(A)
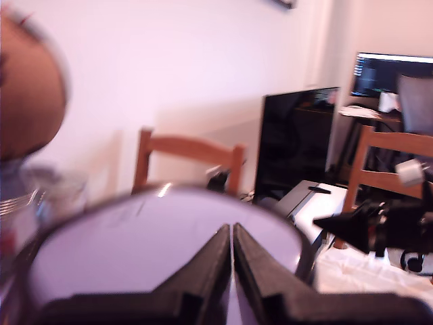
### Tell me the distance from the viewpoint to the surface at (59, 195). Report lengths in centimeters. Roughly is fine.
Roughly 51 cm from the viewpoint.

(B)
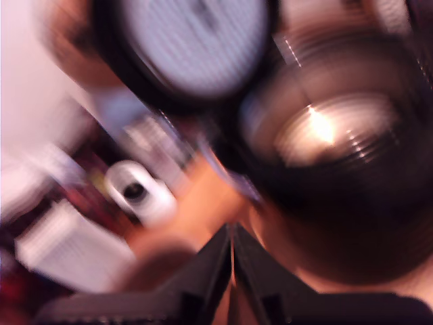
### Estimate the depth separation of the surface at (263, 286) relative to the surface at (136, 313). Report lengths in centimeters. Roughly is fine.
Close to 3 cm.

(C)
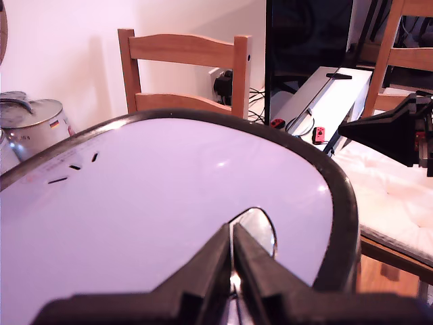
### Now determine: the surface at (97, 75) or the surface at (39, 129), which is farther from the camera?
The surface at (97, 75) is further away.

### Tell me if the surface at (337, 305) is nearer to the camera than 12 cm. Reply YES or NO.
YES

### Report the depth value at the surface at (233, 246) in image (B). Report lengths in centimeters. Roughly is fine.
I'd say 11 cm.

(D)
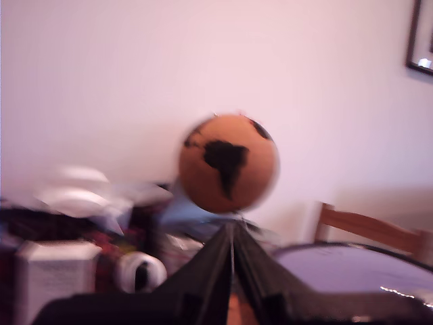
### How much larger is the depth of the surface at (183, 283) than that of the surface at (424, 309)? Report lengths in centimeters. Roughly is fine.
My estimate is 3 cm.

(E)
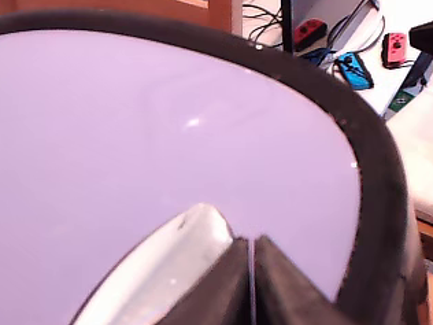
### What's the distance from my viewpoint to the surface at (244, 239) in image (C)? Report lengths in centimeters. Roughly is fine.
The depth is 11 cm.

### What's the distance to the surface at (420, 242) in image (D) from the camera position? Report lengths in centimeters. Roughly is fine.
70 cm from the camera.

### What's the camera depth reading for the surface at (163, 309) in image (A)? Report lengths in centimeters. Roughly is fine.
I'd estimate 5 cm.

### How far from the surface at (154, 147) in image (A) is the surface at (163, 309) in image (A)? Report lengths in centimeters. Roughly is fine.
Best guess: 76 cm.

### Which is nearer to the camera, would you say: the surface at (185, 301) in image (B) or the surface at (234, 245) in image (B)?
Pretty sure it's the surface at (185, 301) in image (B).

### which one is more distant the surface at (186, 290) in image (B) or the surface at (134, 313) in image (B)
It's the surface at (186, 290) in image (B).

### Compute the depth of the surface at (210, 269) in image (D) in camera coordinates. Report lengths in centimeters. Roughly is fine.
Close to 9 cm.

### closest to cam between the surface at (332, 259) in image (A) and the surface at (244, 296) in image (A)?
The surface at (244, 296) in image (A), I think.

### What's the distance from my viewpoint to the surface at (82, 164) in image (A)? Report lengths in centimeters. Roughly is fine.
76 cm or so.

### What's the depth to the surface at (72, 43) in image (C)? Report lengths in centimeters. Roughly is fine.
64 cm, roughly.

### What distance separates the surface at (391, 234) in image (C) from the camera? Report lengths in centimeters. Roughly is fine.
Roughly 64 cm.

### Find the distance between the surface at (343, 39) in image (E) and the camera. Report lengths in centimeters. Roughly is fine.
Looks like 106 cm.

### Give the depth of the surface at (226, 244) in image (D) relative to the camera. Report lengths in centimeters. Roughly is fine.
Around 11 cm.

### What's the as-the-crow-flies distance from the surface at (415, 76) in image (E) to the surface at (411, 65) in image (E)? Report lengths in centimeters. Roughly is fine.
They're about 2 cm apart.

